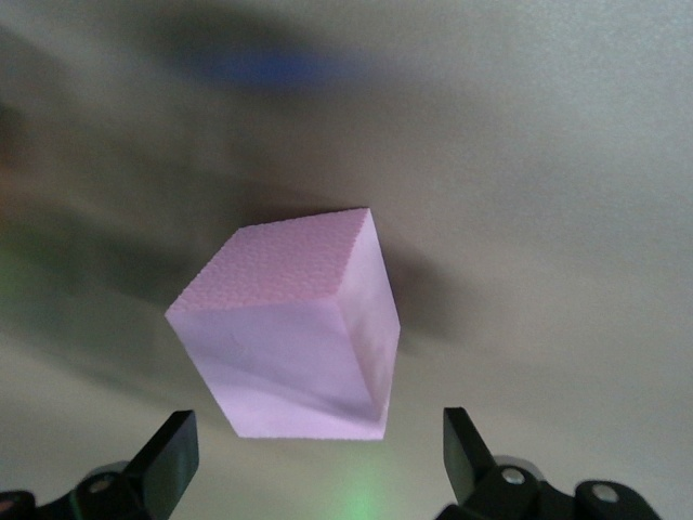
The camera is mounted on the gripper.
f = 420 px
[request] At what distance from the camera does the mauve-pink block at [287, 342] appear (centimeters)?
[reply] 12.6 cm
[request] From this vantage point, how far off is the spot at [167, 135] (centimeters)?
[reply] 16.4 cm
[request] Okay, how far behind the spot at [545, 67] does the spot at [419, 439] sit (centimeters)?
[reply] 10.2 cm
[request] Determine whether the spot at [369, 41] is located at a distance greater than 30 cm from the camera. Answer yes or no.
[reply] No
